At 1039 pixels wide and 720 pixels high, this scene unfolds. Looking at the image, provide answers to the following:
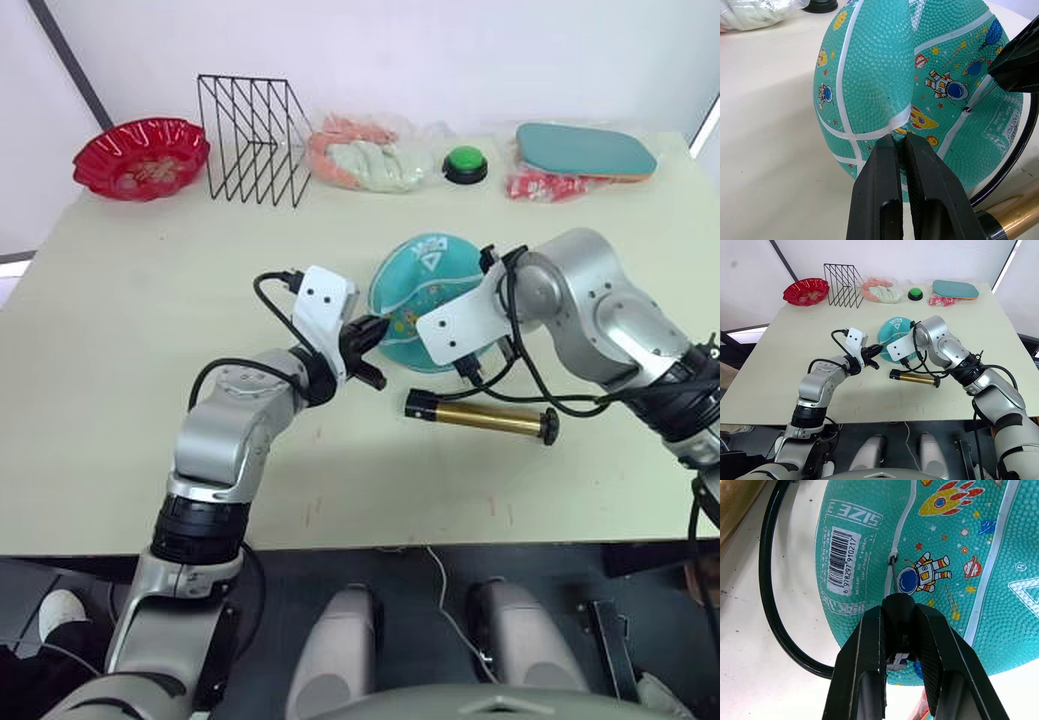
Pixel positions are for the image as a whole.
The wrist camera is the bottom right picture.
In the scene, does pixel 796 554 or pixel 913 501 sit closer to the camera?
pixel 913 501

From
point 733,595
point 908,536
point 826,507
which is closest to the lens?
point 826,507

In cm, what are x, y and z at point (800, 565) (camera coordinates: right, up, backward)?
(-7.0, 2.9, -17.2)

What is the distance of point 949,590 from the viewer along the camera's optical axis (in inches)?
4.61

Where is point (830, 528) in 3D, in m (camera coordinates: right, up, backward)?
(-0.024, 0.035, -0.097)

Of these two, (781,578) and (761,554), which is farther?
(781,578)

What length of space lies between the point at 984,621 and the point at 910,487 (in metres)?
0.09

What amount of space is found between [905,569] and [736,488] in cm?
10.5

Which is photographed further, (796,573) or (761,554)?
(796,573)

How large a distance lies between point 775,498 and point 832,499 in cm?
5.7

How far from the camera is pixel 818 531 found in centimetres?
10.1

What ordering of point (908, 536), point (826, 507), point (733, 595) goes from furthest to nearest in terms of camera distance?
point (733, 595) → point (908, 536) → point (826, 507)

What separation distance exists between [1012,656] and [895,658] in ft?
0.26

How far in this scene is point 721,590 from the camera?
0.487 ft

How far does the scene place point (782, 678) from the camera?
22.0 cm

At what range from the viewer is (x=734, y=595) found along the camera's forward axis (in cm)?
15.5

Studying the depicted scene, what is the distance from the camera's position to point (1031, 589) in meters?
0.11

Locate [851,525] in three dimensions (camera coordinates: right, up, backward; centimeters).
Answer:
(-1.4, 3.7, -9.7)

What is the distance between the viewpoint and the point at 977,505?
0.364 ft

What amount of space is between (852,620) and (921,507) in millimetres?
78

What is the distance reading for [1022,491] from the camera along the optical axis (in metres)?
0.10

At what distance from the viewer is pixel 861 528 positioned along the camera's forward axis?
100mm

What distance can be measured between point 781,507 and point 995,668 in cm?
18.3
